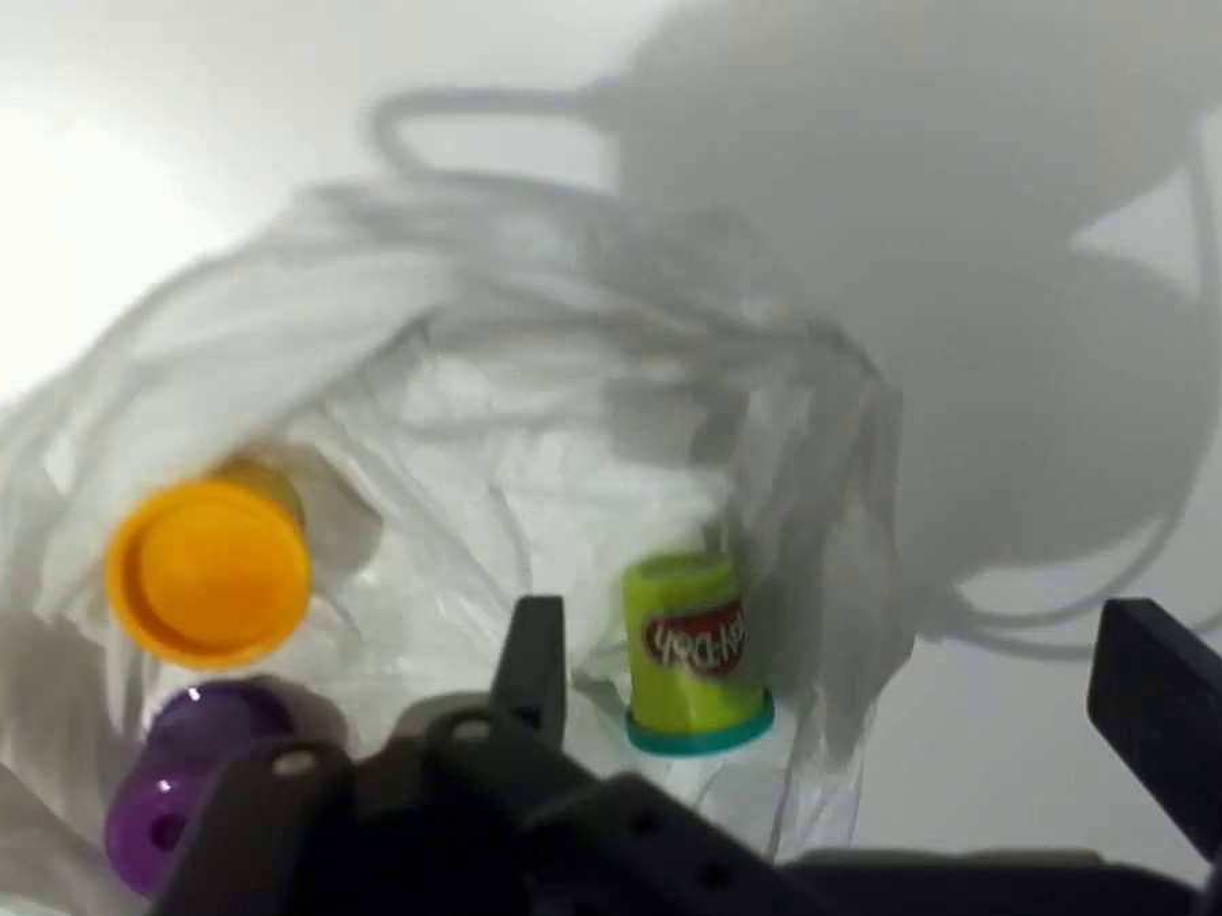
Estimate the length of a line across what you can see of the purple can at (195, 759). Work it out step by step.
True size ≈ 6.6 cm
Edge pixels: (108, 862), (259, 685)
Size in the image = sqrt((259 - 108)^2 + (862 - 685)^2) = 233 px
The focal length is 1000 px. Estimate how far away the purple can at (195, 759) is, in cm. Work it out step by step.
Depth = focal length * true size / size in the image = 1000 * 6.6 / 233 = 28.3 cm
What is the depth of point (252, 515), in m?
0.259
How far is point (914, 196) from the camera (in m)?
0.330
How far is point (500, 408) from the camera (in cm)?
31.2
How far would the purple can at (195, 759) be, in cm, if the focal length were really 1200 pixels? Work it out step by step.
Depth = focal length * true size / size in the image = 1200 * 6.6 / 233 = 34.0 cm
